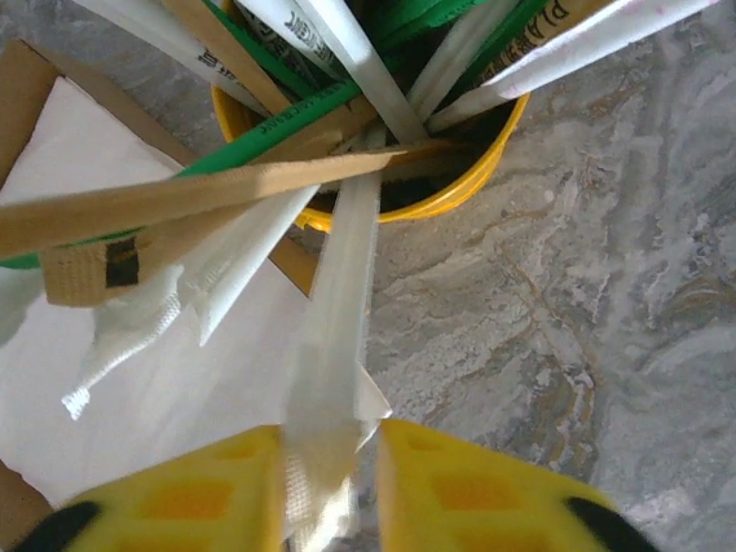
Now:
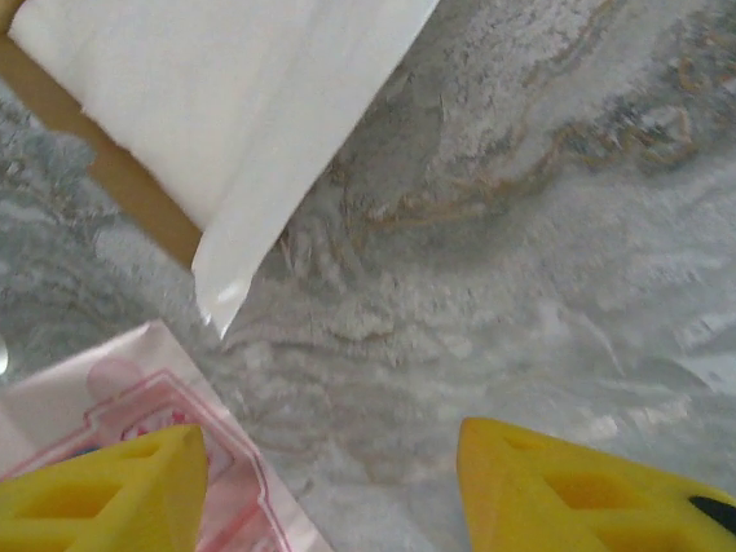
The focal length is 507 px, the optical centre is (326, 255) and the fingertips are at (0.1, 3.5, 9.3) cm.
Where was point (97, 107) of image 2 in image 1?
out of view
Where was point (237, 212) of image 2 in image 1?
out of view
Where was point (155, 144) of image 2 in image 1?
[48, 472]
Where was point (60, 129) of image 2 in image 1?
out of view
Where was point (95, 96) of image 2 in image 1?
out of view
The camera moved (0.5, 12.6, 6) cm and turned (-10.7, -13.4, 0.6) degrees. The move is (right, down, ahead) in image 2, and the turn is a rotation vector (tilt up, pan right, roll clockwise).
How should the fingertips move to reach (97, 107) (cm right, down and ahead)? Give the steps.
Same point in image 1: out of view, so can't triangulate
Depth: about 28.4 cm
Right of the camera = (x - centre x) * depth / focal length = (97 - 326) * 28.4 / 507 = -12.8 cm
Down from the camera = (y - centre y) * depth / focal length = (107 - 255) * 28.4 / 507 = -8.3 cm
From the fingertips = (right, down, depth) - fingertips = (-12.8, -8.3, 28.4) - (0.1, 3.5, 9.3) = (-12.9, -11.8, 19.1) cm
Would closing now pinch that exact spot? no
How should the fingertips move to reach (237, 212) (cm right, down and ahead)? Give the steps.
Same point in image 1: out of view, so can't triangulate
Depth: about 20.5 cm
Right of the camera = (x - centre x) * depth / focal length = (237 - 326) * 20.5 / 507 = -3.6 cm
Down from the camera = (y - centre y) * depth / focal length = (212 - 255) * 20.5 / 507 = -1.7 cm
From the fingertips = (right, down, depth) - fingertips = (-3.6, -1.7, 20.5) - (0.1, 3.5, 9.3) = (-3.7, -5.2, 11.2) cm
Would closing now pinch that exact spot? no
